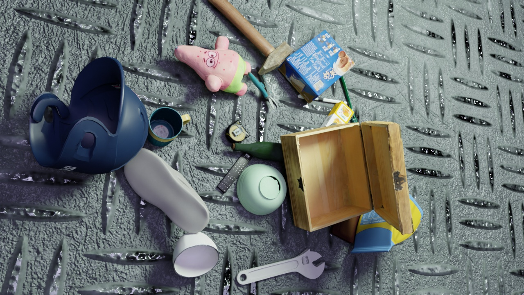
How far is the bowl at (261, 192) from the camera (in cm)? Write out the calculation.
Edges: (261, 164), (261, 215)
Real span across the view ~ 14.6 cm
Span in the image = 215 - 164 = 51 px
Focal length ~ 380 px
Depth = focal length * real span / span in the image = 380 * 14.6 / 51 = 108.8 cm
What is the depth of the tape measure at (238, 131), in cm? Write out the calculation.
Edges: (227, 139), (243, 127)
Real span across the view ~ 5.9 cm
Span in the image = sqrt((243 - 227)**2 + (139 - 127)**2) = 20 px
Depth = focal length * real span / span in the image = 380 * 5.9 / 20 = 112.1 cm
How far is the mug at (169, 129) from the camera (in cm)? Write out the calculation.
Edges: (148, 120), (190, 120)
Real span across the view ~ 10.9 cm
Span in the image = 190 - 148 = 42 px
Depth = focal length * real span / span in the image = 380 * 10.9 / 42 = 98.6 cm
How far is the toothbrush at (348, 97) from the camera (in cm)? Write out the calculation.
Edges: (342, 76), (354, 122)
Real span across the view ~ 16.4 cm
Span in the image = sqrt((354 - 342)**2 + (122 - 76)**2) = 48 px
Depth = focal length * real span / span in the image = 380 * 16.4 / 48 = 129.8 cm
